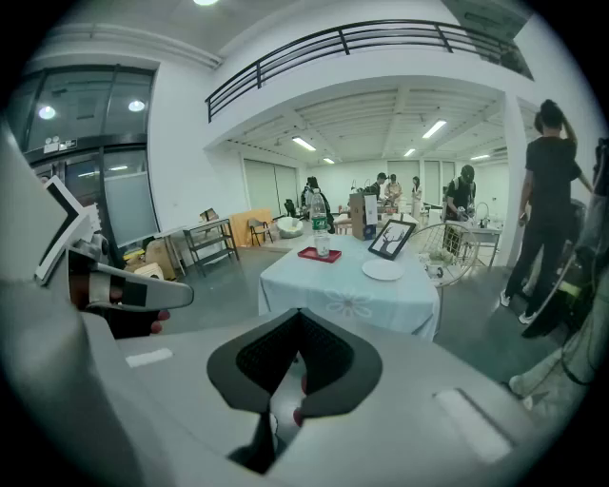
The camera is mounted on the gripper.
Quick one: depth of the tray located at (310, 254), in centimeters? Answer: 71.3 cm
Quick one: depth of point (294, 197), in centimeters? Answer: 576.0 cm
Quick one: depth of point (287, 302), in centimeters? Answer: 50.2 cm
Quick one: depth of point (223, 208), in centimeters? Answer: 317.6 cm
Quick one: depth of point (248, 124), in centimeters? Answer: 200.3 cm
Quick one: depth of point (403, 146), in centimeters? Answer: 360.7 cm
